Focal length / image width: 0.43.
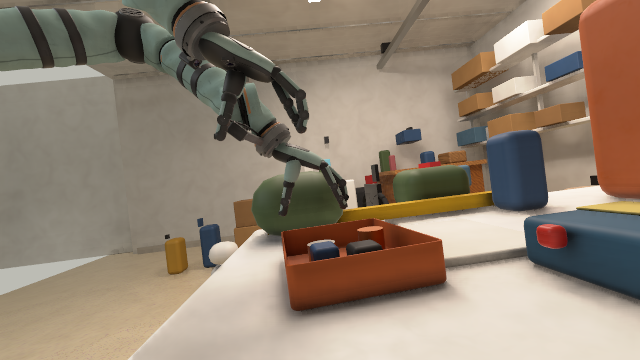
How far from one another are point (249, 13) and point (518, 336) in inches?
170.33

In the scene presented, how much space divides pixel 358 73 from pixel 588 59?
498.8 centimetres

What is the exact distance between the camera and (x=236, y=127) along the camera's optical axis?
15.47 inches

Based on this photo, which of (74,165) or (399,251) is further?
(74,165)

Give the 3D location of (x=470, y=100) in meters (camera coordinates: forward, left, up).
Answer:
(4.664, -2.463, 1.301)

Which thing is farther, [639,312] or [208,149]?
[208,149]

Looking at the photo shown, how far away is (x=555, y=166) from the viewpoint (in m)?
4.061

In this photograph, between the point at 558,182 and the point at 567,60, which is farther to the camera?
the point at 558,182

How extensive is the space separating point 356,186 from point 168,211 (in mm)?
3509

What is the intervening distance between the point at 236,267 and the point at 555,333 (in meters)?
0.481

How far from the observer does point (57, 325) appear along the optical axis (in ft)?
7.601

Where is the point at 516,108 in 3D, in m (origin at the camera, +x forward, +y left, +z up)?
(4.644, -3.202, 1.165)

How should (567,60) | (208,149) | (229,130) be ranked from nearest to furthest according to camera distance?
(229,130) < (567,60) < (208,149)

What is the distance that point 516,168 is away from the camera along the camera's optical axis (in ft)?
2.465

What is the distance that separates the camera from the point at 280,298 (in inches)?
14.76

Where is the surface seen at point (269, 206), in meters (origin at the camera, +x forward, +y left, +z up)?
(0.736, 0.130, -0.068)

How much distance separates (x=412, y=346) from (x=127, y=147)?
6.158 metres

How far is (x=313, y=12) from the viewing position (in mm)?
3877

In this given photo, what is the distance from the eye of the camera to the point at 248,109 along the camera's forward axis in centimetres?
44.3

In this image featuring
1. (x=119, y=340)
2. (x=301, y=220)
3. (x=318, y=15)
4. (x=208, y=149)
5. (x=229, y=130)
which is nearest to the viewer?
(x=229, y=130)

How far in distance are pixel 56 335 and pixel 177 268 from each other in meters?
1.311

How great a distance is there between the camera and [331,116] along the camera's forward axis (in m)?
5.429

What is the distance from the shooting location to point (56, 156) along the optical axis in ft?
17.560
